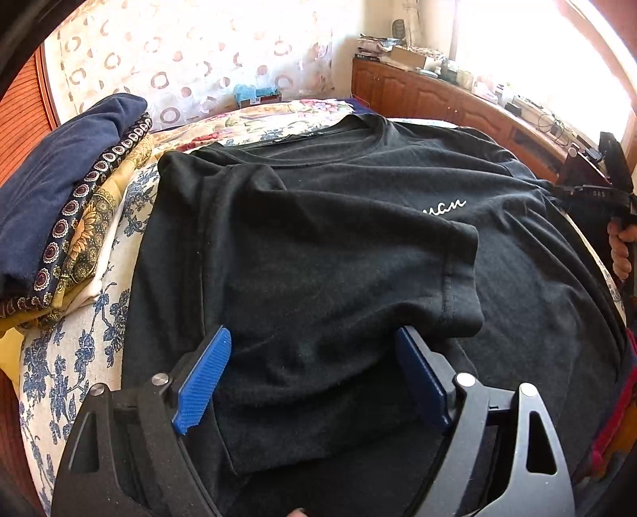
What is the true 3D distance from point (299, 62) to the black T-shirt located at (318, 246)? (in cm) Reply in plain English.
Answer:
The distance from point (299, 62) to the black T-shirt located at (318, 246) is 204.5 cm.
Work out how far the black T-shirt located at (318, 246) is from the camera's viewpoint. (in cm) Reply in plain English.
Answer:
The distance between the lens and the black T-shirt located at (318, 246) is 15.0 cm.
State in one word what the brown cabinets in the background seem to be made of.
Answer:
wood
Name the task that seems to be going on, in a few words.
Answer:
folding a T-shirt
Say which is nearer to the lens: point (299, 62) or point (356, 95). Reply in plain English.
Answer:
Looking at point (299, 62) and point (356, 95), what sits nearer the lens is point (299, 62).
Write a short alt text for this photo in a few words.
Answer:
Gripper over a black T-shirt indoors
